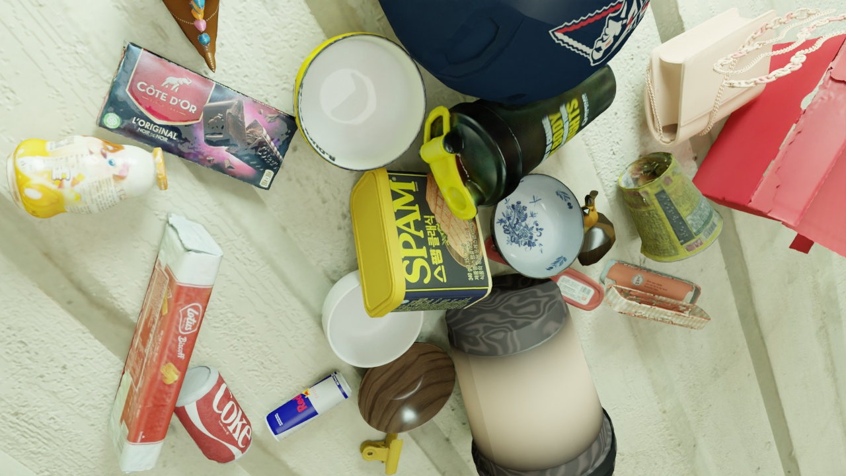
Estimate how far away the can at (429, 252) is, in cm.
58.8
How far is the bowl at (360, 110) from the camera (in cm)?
54.4
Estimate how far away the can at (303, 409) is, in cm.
66.3
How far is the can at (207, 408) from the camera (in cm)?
60.9
